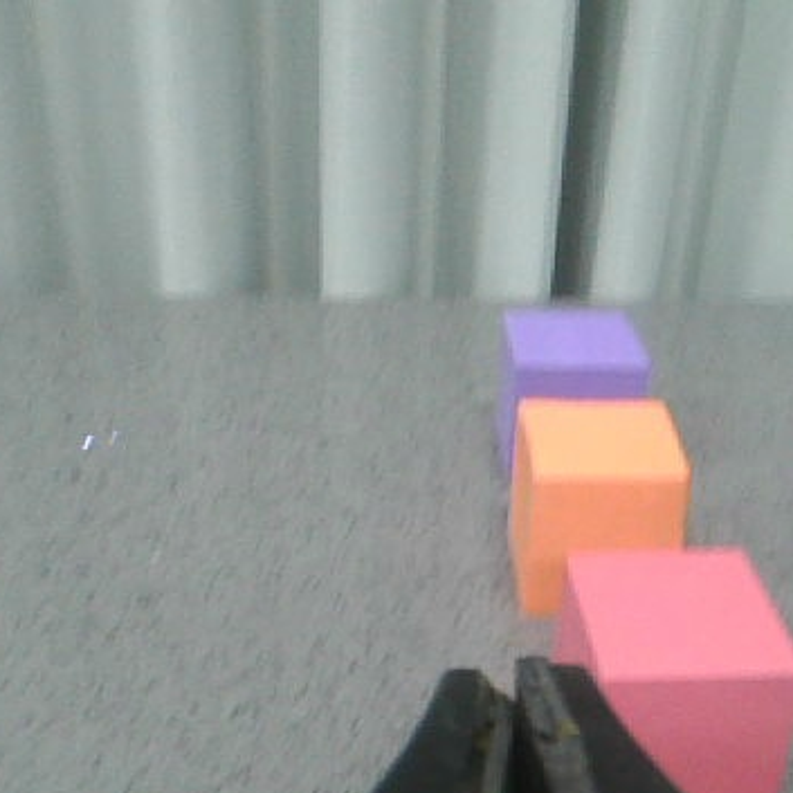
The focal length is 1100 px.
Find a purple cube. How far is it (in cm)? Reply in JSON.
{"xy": [580, 353], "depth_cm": 49.5}
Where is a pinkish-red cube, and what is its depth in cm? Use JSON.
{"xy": [679, 634], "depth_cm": 32.2}
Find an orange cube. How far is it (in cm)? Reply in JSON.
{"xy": [600, 466], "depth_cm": 40.5}
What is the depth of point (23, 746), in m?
0.350
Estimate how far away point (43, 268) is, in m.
0.686
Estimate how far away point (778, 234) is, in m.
0.734
